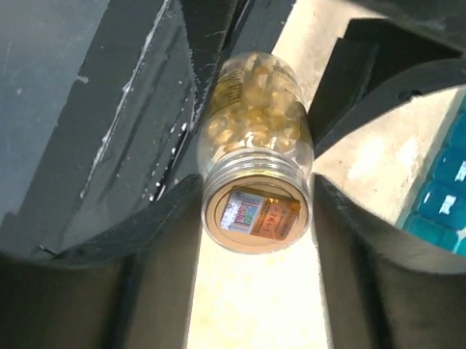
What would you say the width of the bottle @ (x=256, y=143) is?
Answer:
4.8 cm
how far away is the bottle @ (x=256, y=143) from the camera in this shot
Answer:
14.4 cm
